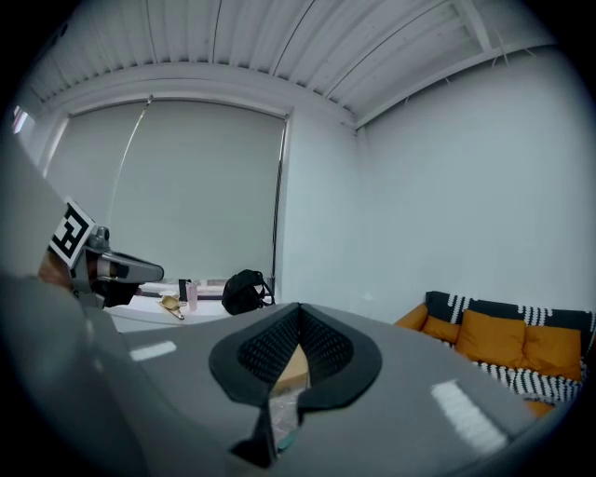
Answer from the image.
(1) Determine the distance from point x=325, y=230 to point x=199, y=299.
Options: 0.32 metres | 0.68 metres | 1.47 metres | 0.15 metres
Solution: 1.47 metres
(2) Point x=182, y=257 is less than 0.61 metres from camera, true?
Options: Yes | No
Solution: No
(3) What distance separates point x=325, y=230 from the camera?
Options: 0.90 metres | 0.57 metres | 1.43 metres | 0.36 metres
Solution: 1.43 metres
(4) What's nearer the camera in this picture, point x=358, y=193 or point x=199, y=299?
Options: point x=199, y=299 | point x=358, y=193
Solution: point x=199, y=299
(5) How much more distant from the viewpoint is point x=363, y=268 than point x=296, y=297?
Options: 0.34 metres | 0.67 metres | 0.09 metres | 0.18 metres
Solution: 0.34 metres
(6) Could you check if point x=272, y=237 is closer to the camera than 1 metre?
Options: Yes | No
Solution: No
